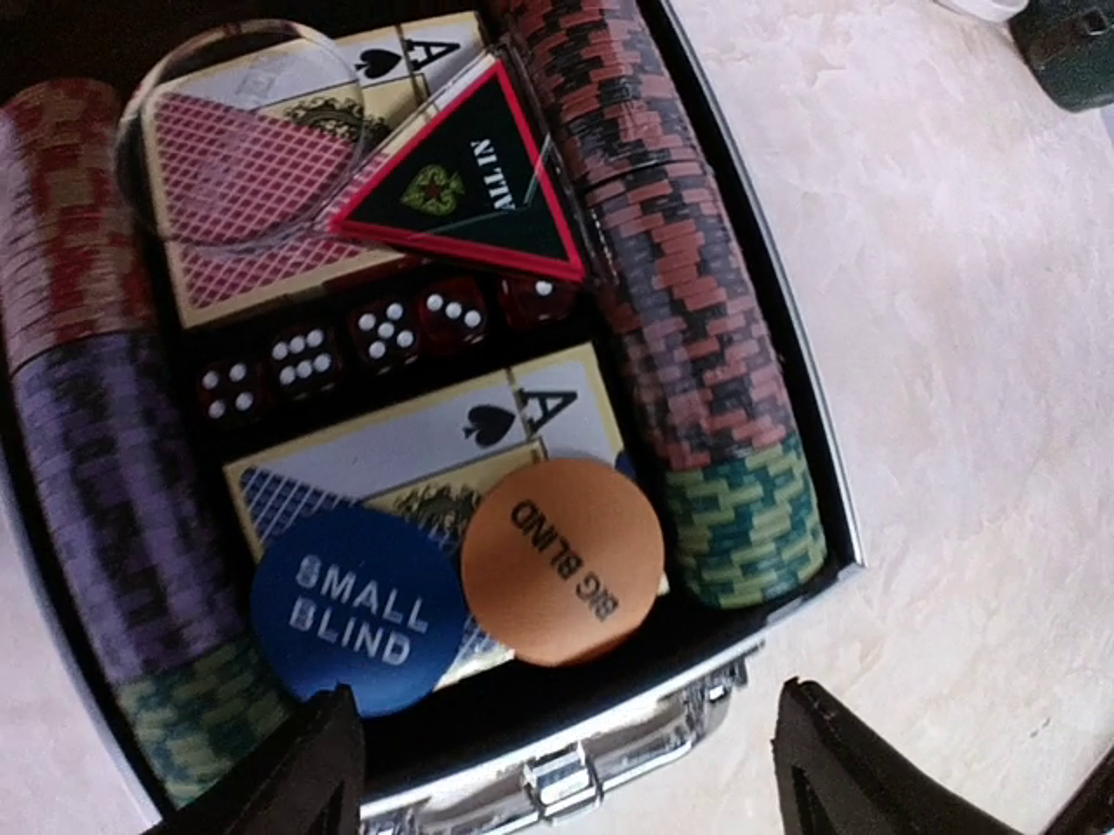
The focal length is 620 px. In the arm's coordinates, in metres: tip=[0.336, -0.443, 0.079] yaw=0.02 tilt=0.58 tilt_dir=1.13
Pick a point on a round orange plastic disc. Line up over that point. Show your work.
Round orange plastic disc: pixel (561, 561)
Where the gripper would land: (514, 652)
Offset right in the picture ≈ 0.010 m
Offset up in the picture ≈ 0.021 m
Picture right, in the arm's axes = (cos(yaw), sin(yaw)) = (cos(0.02), sin(0.02)) = (1.000, 0.020)
Picture up, in the arm's axes = (-sin(yaw), cos(yaw)) = (-0.020, 1.000)
Move = offset right × picture right + offset up × picture up = 0.010 × (1.000, 0.020) + 0.021 × (-0.020, 1.000) = (0.010, 0.021) m
Target = tip + move = (0.336, -0.443) + (0.010, 0.021) = (0.346, -0.422) m
Distance to move = √(0.010² + 0.021²) = 0.023 m
Lined up already (within 0.02 m)? 0.023 ≥ 0.02, so no
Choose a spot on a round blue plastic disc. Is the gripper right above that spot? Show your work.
Round blue plastic disc: pixel (361, 609)
Where the gripper would land: (514, 652)
Offset right in the picture ≈ -0.035 m
Offset up in the picture ≈ 0.012 m
Picture right, in the arm's axes = (cos(yaw), sin(yaw)) = (cos(0.02), sin(0.02)) = (1.000, 0.020)
Picture up, in the arm's axes = (-sin(yaw), cos(yaw)) = (-0.020, 1.000)
Move = offset right × picture right + offset up × picture up = -0.035 × (1.000, 0.020) + 0.012 × (-0.020, 1.000) = (-0.035, 0.011) m
Target = tip + move = (0.336, -0.443) + (-0.035, 0.011) = (0.301, -0.432) m
Distance to move = √((-0.035)² + 0.011²) = 0.037 m
Lined up (within 0.02 m)? 0.037 ≥ 0.02, so no
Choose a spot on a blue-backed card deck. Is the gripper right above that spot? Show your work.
Blue-backed card deck: pixel (420, 453)
Where the gripper would land: (514, 652)
Offset right in the picture ≈ -0.020 m
Offset up in the picture ≈ 0.046 m
Picture right, in the arm's axes = (cos(yaw), sin(yaw)) = (cos(0.02), sin(0.02)) = (1.000, 0.020)
Picture up, in the arm's axes = (-sin(yaw), cos(yaw)) = (-0.020, 1.000)
Move = offset right × picture right + offset up × picture up = -0.020 × (1.000, 0.020) + 0.046 × (-0.020, 1.000) = (-0.021, 0.046) m
Target = tip + move = (0.336, -0.443) + (-0.021, 0.046) = (0.315, -0.397) m
Distance to move = √((-0.021)² + 0.046²) = 0.051 m
Lined up (within 0.02 m)? 0.051 ≥ 0.02, so no
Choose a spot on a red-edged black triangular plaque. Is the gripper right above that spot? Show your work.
Red-edged black triangular plaque: pixel (462, 183)
Where the gripper would land: (514, 652)
Offset right in the picture ≈ -0.012 m
Offset up in the picture ≈ 0.107 m
Picture right, in the arm's axes = (cos(yaw), sin(yaw)) = (cos(0.02), sin(0.02)) = (1.000, 0.020)
Picture up, in the arm's axes = (-sin(yaw), cos(yaw)) = (-0.020, 1.000)
Move = offset right × picture right + offset up × picture up = -0.012 × (1.000, 0.020) + 0.107 × (-0.020, 1.000) = (-0.014, 0.107) m
Target = tip + move = (0.336, -0.443) + (-0.014, 0.107) = (0.322, -0.336) m
Distance to move = √((-0.014)² + 0.107²) = 0.108 m
Lined up (within 0.02 m)? 0.108 ≥ 0.02, so no
